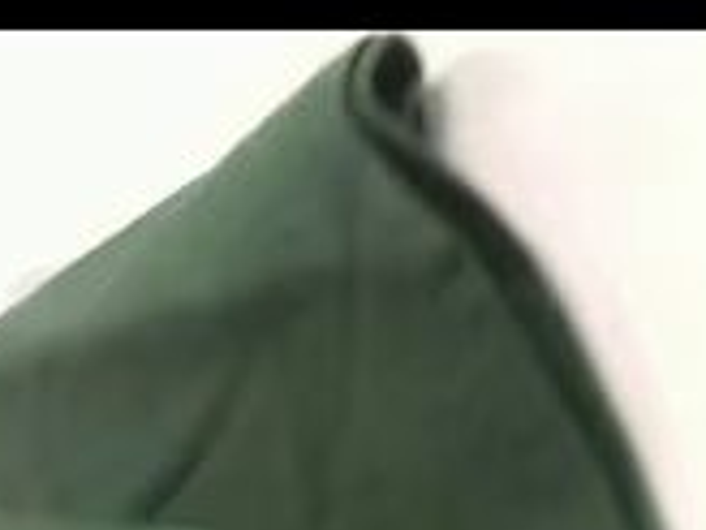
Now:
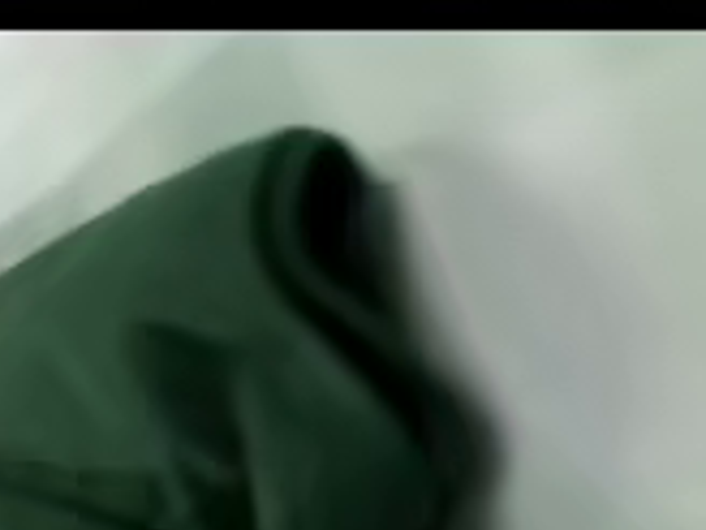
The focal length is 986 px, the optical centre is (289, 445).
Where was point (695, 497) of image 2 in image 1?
[600, 355]
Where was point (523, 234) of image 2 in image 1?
[488, 186]
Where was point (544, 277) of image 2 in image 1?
[502, 214]
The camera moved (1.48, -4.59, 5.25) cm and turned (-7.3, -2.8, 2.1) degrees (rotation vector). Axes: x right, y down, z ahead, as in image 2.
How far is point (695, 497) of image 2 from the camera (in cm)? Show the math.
Match in image 1: (600, 355)
Lens distortion: small
Corrected for the turn = (600, 355) rotated by (7.3, 2.8, -2.1) degrees = (655, 211)
Shift in y = 211 - 497 = -286 px
Pixels from centre = 211 - 445 = -234 px
Depth = (focal length · move down - pixels from centre · move ahead) / shift = (986 · (-4.59) - (-234) · 5.25) / (-286) = (-4525.74 - (-1228.5)) / (-286) = -3297.24 / (-286) = 11.5 cm
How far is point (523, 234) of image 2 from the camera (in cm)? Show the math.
Match in image 1: (488, 186)
Lens distortion: small
Corrected for the turn = (488, 186) rotated by (7.3, 2.8, -2.1) degrees = (536, 34)
Shift in y = 34 - 234 = -200 px
Pixels from centre = 34 - 445 = -411 px
Depth = (focal length · move down - pixels from centre · move ahead) / shift = (986 · (-4.59) - (-411) · 5.25) / (-200) = (-4525.74 - (-2157.75)) / (-200) = -2367.99 / (-200) = 11.8 cm
